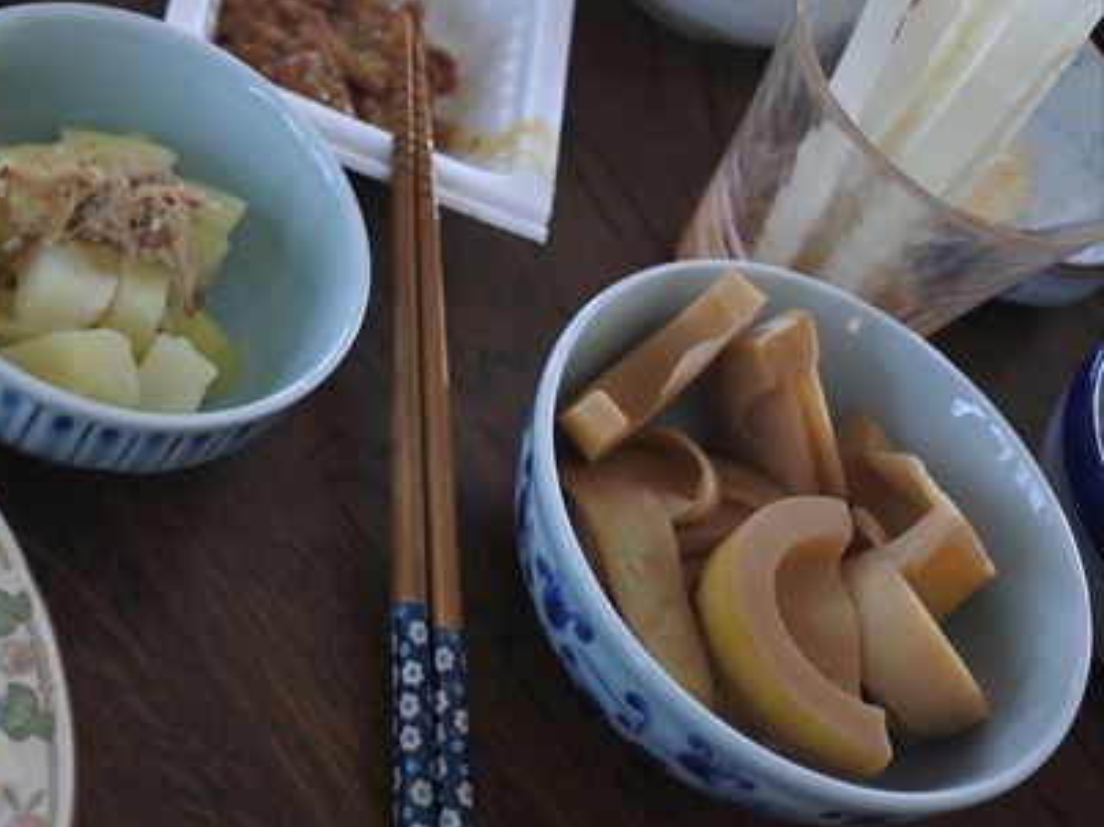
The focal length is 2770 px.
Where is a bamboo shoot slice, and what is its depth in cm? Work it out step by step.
Location: (771, 642)
Edge pixels: (751, 516), (825, 765)
Span in the image = sqrt((825 - 751)**2 + (765 - 516)**2) = 260 px
True span ~ 5.5 cm
Depth = focal length * true span / span in the image = 2770 * 5.5 / 260 = 58.6 cm
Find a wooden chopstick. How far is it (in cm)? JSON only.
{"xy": [425, 543], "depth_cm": 60.9}
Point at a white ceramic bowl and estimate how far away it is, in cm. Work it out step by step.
Location: (965, 464)
Edge pixels: (543, 382), (1069, 721)
Span in the image = sqrt((1069 - 543)**2 + (721 - 382)**2) = 626 px
True span ~ 13.9 cm
Depth = focal length * true span / span in the image = 2770 * 13.9 / 626 = 61.5 cm
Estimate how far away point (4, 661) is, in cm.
55.0
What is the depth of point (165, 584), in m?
0.601
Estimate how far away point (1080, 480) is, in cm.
66.5
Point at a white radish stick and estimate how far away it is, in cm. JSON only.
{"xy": [858, 72], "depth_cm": 66.5}
